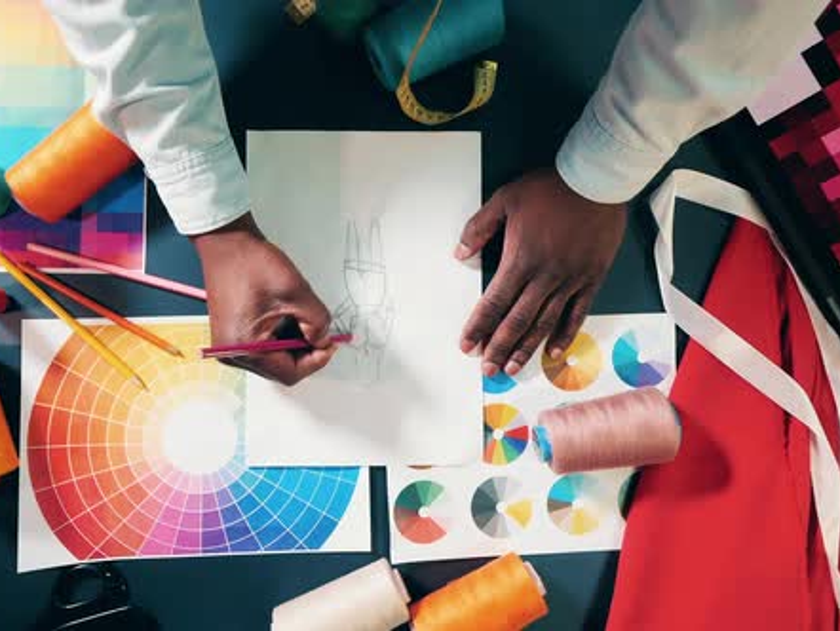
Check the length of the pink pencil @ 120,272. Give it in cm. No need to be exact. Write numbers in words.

seventeen centimetres

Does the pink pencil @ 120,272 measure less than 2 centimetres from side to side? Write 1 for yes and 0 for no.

1

